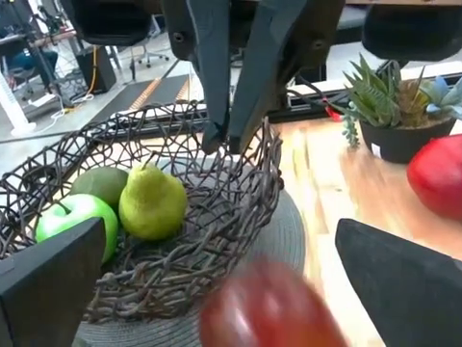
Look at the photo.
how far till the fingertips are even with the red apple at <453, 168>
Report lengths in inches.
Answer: about 6.4 inches
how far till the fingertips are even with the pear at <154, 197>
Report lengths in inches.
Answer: about 8.0 inches
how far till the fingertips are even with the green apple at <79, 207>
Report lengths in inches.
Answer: about 7.6 inches
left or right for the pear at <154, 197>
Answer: left
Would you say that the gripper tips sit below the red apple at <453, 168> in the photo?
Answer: yes
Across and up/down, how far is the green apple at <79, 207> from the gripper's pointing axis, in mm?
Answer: left: 130 millimeters, down: 85 millimeters
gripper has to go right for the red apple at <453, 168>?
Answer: yes
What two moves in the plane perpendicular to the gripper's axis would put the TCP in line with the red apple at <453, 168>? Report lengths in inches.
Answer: right: 8.6 inches, down: 1.2 inches
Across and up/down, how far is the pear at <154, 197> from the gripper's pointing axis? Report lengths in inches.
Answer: left: 2.1 inches, down: 3.0 inches
